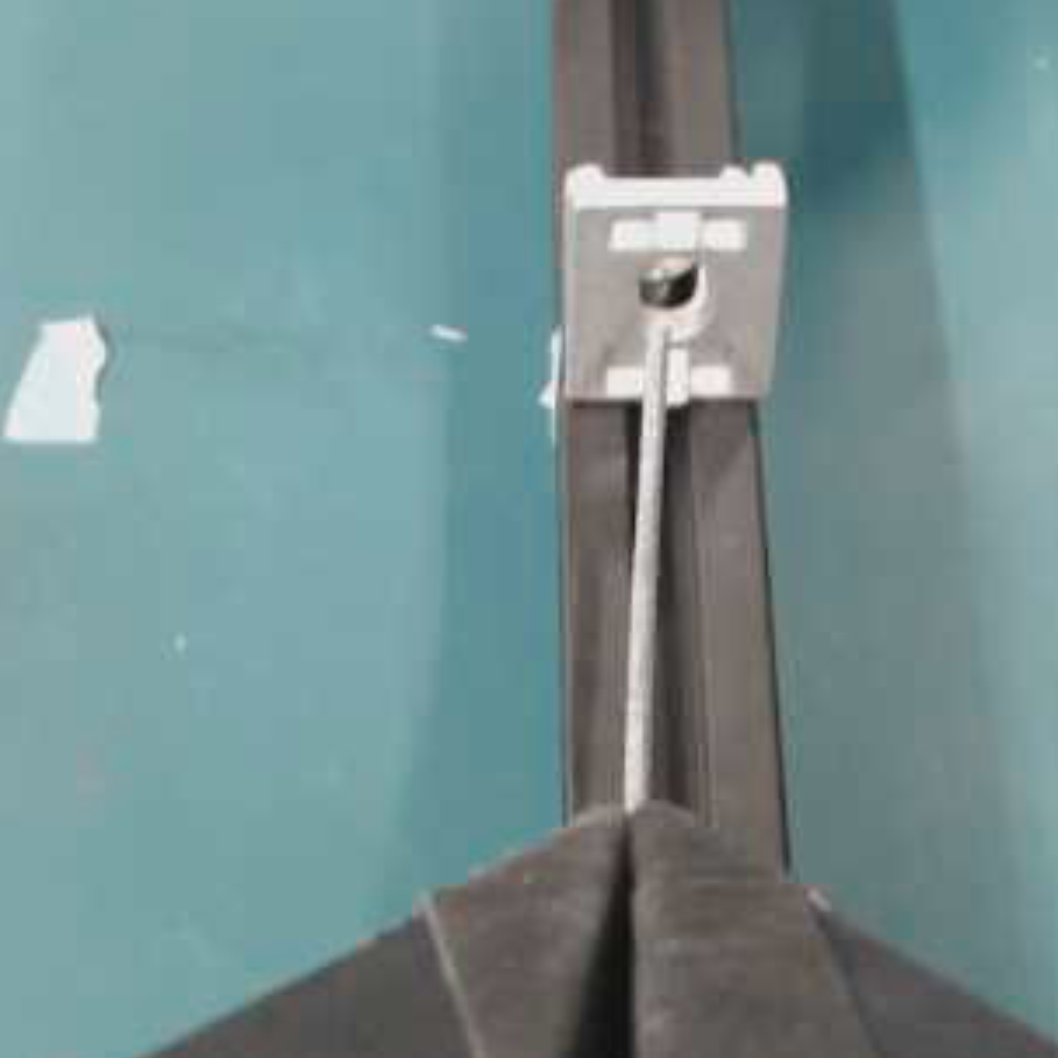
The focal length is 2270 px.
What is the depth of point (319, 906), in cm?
23.6
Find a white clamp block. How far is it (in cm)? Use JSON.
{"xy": [633, 228], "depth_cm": 20.2}
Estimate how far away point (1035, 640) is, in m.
0.26
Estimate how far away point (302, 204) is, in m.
0.28
